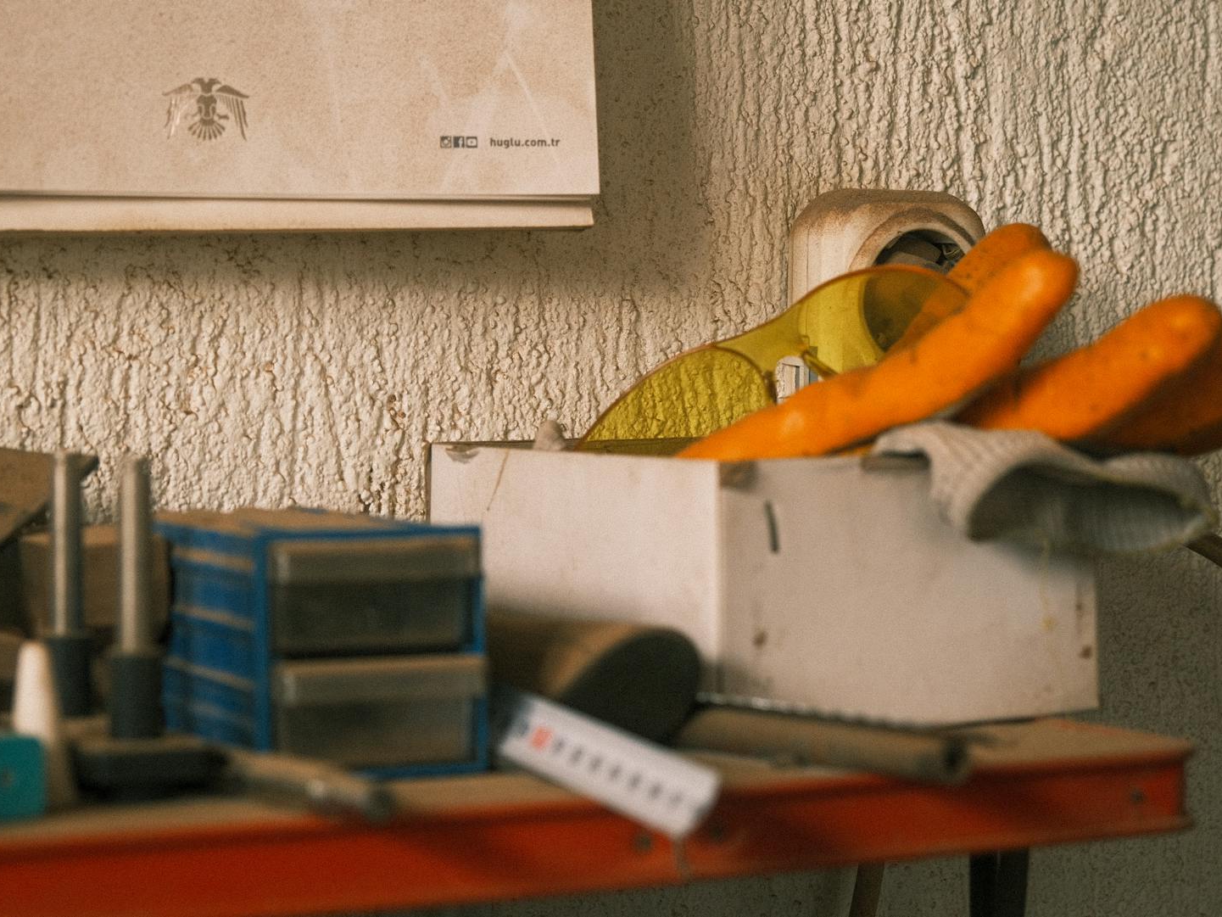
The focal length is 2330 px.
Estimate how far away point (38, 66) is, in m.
0.872
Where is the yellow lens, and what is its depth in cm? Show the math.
Pixel: (754, 357)
Opposite edges: (581, 445), (946, 279)
Apparent size = √((946 − 581)² + (445 − 279)²) = 401 px
True size ≈ 15.7 cm
Depth = focal length × true size ÷ apparent size = 2330 × 15.7 ÷ 401 = 91.2 cm
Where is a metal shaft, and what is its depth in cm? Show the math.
Pixel: (135, 557)
Opposite edges: (133, 456), (136, 653)
Apparent size = √((136 − 133)² + (653 − 456)²) = 197 px
True size ≈ 5.8 cm
Depth = focal length × true size ÷ apparent size = 2330 × 5.8 ÷ 197 = 68.6 cm
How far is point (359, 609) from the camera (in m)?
0.684
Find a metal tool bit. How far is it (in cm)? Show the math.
Pixel: (830, 743)
Opposite edges: (683, 727), (970, 763)
Apparent size = √((970 − 683)² + (763 − 727)²) = 289 px
True size ≈ 8.5 cm
Depth = focal length × true size ÷ apparent size = 2330 × 8.5 ÷ 289 = 68.5 cm
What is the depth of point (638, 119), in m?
1.015
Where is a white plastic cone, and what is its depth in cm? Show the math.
Pixel: (42, 722)
Opposite edges: (25, 640), (64, 807)
Apparent size = √((64 − 25)² + (807 − 640)²) = 171 px
True size ≈ 4.8 cm
Depth = focal length × true size ÷ apparent size = 2330 × 4.8 ÷ 171 = 65.4 cm
